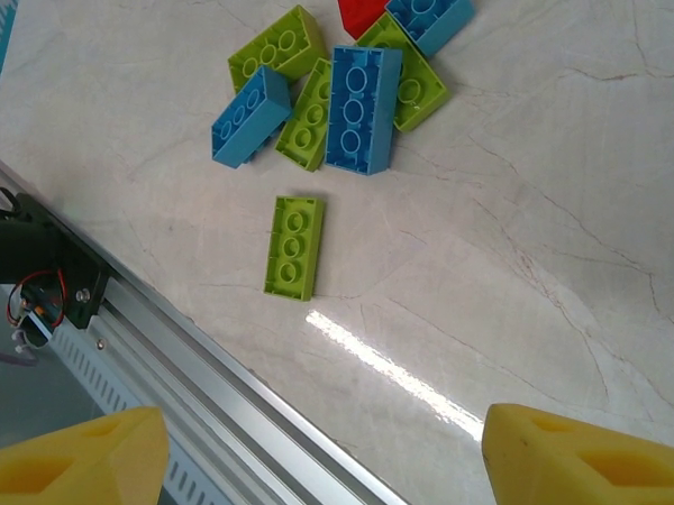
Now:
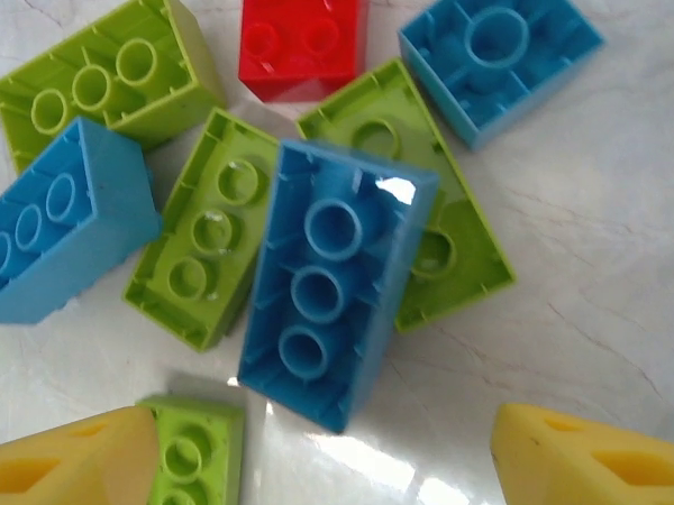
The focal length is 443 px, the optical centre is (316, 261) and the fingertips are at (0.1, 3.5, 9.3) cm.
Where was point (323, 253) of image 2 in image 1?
[354, 91]
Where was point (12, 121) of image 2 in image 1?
[235, 74]
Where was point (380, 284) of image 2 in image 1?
[374, 93]
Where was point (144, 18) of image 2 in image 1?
[291, 21]
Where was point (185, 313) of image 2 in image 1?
[300, 156]
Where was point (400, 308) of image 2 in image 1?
[395, 114]
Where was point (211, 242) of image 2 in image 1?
[314, 120]
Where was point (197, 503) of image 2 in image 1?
[299, 245]
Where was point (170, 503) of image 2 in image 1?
[287, 247]
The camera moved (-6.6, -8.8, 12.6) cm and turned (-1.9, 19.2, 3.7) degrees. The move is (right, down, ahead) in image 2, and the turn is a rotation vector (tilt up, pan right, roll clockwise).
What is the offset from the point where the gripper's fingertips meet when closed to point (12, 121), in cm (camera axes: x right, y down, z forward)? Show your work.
Match in image 1: (235, 74)
Lens distortion: small
Corrected for the turn = (235, 74) rotated by (1.9, -19.2, -3.7) degrees = (47, 41)
Disparity in y = 41 - 121 = -80 px
Pixels from centre = 41 - 261 = -220 px
Depth = (focal length × move down - pixels from centre × move ahead) / disparity = (443 × (-8.8) - (-220) × 12.6) / (-80) = (-3898.4 - (-2772)) / (-80) = -1126.4 / (-80) = 14.1 cm
Right of the camera = (x - centre x) × depth / focal length = (12 - 316) × 14.1 / 443 = -9.7 cm
Down from the camera = (y - centre y) × depth / focal length = (121 - 261) × 14.1 / 443 = -4.5 cm
From the fingertips = (right, down, depth) - fingertips = (-9.7, -4.5, 14.1) - (0.1, 3.5, 9.3) = (-9.8, -8.0, 4.8) cm
Between the fingers? no
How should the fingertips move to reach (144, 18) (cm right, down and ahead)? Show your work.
Match in image 1: (291, 21)
Lens distortion: small
Corrected for the turn = (291, 21) rotated by (1.9, -19.2, -3.7) degrees = (113, -13)
Disparity in x = 113 - 144 = -31 px
Pixels from centre = 113 - 316 = -203 px
Depth = (focal length × move right - pixels from centre × move ahead) / disparity = (443 × (-6.6) - (-203) × 12.6) / (-31) = (-2923.8 - (-2557.8)) / (-31) = -366 / (-31) = 11.8 cm
Right of the camera ≈ -4.7 cm
Down from the camera ≈ -6.6 cm
From the fingertips = (right, down, depth) - fingertips = (-4.7, -6.6, 11.8) - (0.1, 3.5, 9.3) = (-4.8, -10.1, 2.5) cm
Between the fingers? no
